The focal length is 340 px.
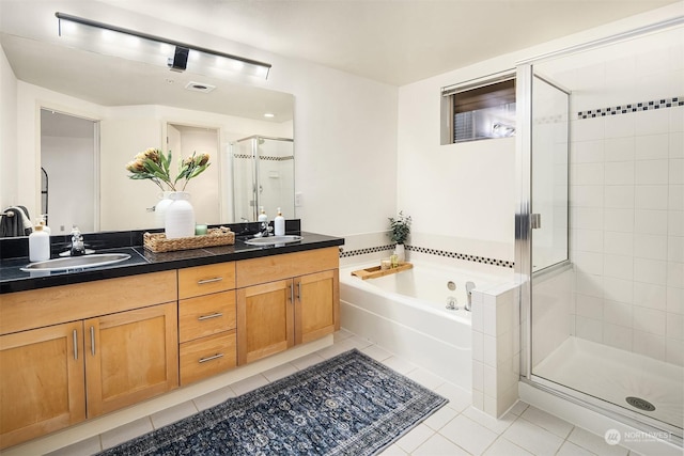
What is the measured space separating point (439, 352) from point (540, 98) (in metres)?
1.67

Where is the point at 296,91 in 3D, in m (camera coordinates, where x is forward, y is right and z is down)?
(2.88, -0.38, -1.15)

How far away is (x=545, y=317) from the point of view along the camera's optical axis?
7.02 ft

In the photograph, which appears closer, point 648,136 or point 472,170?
point 648,136

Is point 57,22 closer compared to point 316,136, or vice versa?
point 57,22

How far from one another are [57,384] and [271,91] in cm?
226

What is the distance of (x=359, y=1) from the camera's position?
204cm

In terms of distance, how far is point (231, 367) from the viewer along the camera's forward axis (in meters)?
1.98

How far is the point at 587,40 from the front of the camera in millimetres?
2391

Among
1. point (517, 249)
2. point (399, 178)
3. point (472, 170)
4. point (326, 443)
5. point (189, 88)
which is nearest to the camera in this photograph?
point (326, 443)

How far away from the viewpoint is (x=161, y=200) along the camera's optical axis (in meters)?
2.26

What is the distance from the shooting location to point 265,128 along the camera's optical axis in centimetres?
274

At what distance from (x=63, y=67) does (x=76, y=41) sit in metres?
0.17

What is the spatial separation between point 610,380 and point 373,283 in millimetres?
1698

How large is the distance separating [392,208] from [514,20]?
75.6 inches

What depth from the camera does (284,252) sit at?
7.15 feet

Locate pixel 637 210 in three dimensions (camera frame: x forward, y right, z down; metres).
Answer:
(2.18, 1.87, -0.11)

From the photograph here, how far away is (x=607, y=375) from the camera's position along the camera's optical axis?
80.0 inches

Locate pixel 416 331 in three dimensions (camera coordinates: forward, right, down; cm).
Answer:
(233, 50, 70)

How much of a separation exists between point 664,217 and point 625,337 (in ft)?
2.65

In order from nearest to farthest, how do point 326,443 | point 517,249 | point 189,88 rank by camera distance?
point 326,443 → point 517,249 → point 189,88

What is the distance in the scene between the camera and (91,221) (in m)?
2.03

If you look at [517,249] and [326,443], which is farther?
[517,249]
